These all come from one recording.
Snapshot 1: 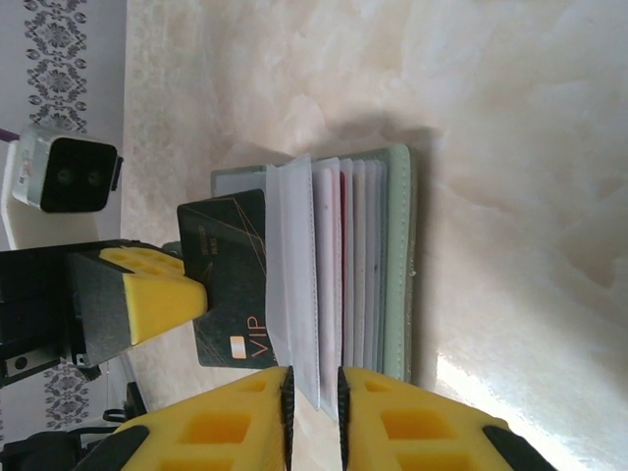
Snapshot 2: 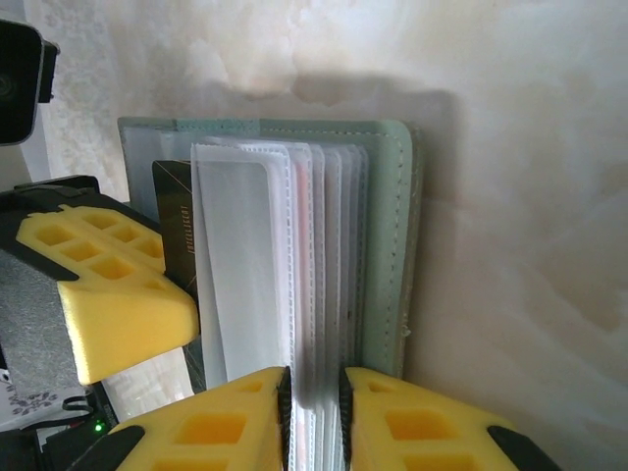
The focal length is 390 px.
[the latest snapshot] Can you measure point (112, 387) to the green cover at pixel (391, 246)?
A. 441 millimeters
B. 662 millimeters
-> A.
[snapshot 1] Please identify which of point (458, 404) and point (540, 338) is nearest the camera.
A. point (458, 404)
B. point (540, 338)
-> A.
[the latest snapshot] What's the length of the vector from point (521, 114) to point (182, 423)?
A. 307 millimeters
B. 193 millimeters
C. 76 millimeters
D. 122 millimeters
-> C.
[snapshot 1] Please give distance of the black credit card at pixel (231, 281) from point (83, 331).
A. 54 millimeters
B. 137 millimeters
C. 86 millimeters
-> C.
